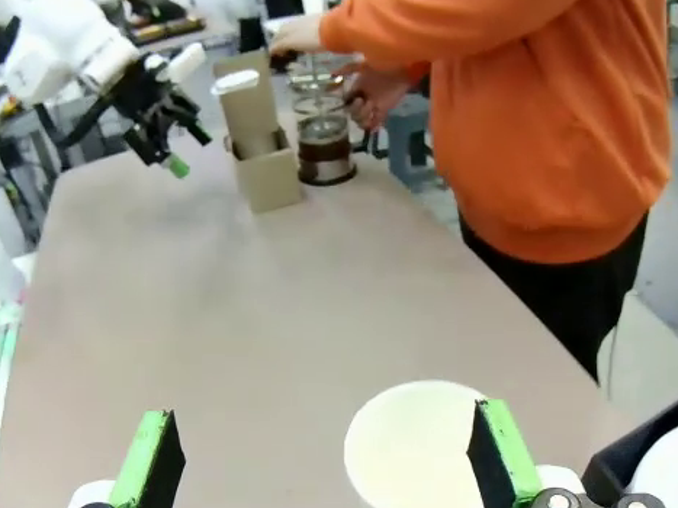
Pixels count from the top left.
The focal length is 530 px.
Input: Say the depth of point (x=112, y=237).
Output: Roughly 787 millimeters.
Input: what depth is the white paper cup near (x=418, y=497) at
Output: Roughly 242 millimeters.
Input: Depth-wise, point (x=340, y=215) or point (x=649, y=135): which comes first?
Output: Point (x=649, y=135).
